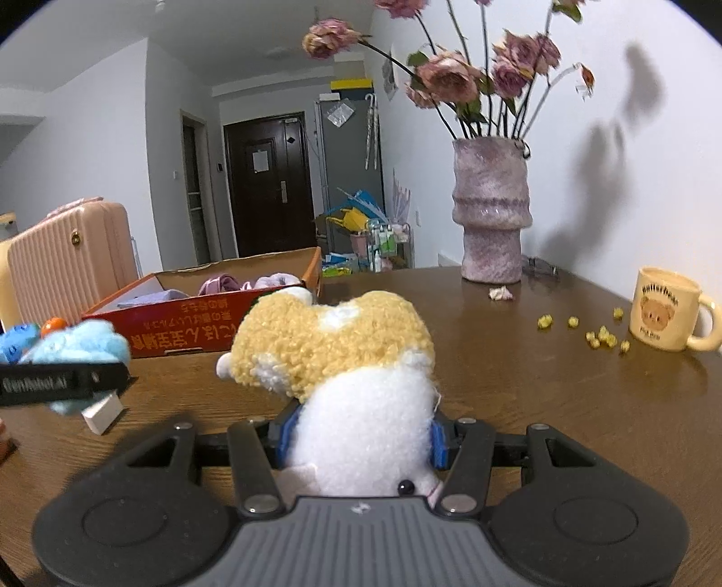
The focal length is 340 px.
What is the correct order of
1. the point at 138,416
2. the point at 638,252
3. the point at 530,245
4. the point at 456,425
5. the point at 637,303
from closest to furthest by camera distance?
the point at 456,425
the point at 138,416
the point at 637,303
the point at 638,252
the point at 530,245

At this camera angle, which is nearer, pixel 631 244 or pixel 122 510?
pixel 122 510

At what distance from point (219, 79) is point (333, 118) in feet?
7.234

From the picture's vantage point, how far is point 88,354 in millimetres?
164

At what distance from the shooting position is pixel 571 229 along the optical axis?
1.839 feet

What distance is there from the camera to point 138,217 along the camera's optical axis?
229.1cm

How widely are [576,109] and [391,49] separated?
188.7 cm

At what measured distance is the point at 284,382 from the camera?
13.8 cm

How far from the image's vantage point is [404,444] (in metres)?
0.100

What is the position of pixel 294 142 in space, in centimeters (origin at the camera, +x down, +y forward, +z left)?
(-256.9, 416.2, 95.5)

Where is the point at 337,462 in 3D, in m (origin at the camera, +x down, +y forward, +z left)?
(0.041, 0.095, 0.007)

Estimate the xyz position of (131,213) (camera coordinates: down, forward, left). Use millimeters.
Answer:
(-958, 2263, 1978)

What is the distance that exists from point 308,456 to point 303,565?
57 mm

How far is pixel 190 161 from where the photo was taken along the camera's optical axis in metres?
3.184

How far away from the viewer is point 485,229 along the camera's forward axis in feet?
1.623

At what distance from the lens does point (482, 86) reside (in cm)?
36.4

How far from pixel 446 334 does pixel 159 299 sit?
1.171ft

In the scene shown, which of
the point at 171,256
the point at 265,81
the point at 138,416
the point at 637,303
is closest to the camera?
the point at 138,416

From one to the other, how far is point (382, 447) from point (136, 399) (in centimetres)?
30.1

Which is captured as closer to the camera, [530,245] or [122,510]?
[122,510]

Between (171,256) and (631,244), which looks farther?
(171,256)

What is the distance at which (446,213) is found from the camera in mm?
1368

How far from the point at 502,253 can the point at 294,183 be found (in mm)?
4498
